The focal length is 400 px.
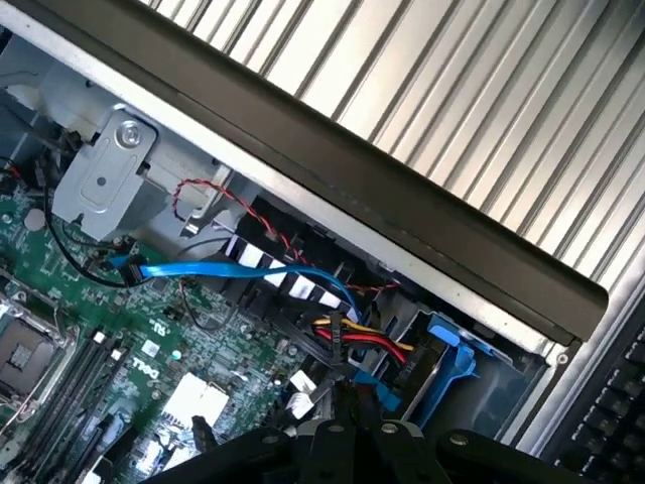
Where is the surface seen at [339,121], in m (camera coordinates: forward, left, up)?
(0.365, -0.016, 0.115)

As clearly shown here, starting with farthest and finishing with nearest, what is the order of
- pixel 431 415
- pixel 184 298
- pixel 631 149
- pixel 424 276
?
1. pixel 631 149
2. pixel 184 298
3. pixel 431 415
4. pixel 424 276

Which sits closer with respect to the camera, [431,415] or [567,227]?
[431,415]

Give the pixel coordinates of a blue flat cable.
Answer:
[233, 270]

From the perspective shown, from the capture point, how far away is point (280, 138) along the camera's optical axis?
195 mm

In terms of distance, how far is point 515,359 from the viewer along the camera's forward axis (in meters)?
0.210

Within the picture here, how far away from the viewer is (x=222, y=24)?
36.4cm

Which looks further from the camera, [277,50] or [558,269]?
[277,50]

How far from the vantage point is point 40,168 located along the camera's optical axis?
352mm

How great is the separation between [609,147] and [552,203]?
0.235 ft

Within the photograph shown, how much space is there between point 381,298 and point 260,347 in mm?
133

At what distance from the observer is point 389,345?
0.627ft

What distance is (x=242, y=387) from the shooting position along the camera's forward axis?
351 mm

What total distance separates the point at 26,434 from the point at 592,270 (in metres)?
0.535

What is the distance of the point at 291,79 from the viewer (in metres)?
0.365

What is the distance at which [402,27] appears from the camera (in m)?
0.362

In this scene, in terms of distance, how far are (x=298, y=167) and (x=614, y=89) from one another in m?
0.340

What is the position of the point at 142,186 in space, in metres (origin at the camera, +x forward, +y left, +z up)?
(0.267, 0.121, 0.041)
